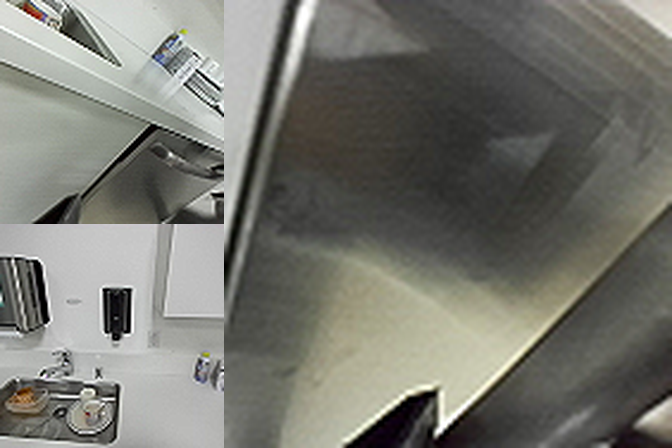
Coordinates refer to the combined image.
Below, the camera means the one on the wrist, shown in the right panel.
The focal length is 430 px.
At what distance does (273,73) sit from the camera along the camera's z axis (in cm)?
12.6

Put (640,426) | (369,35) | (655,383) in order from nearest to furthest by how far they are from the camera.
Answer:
(369,35), (655,383), (640,426)

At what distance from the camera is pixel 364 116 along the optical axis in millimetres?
137

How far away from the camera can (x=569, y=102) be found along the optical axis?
132 mm

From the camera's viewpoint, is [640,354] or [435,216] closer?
[640,354]

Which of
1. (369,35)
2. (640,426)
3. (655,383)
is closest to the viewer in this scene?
(369,35)

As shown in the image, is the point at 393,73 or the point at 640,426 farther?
the point at 640,426

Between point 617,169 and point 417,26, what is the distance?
0.275 feet

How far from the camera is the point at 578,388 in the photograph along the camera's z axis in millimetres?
162

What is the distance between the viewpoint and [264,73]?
0.13 metres

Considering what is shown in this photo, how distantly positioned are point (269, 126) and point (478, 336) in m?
0.14

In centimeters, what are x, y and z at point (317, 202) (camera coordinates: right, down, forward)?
(-4.6, -0.8, 16.2)

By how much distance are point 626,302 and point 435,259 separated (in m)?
0.08

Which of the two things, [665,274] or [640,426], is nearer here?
[665,274]

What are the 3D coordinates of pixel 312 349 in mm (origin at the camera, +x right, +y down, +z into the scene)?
(-69, 66, 235)

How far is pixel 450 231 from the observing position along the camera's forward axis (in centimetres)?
17.3

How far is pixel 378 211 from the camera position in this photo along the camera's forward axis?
0.544ft

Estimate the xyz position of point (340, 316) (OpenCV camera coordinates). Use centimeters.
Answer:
(-5.0, 4.5, 21.5)

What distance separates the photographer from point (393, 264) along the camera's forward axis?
0.19 meters

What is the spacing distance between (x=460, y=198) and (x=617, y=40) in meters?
0.08

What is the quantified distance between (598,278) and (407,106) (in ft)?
0.36

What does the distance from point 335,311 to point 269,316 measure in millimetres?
29

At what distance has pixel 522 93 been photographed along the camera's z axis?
0.427 feet
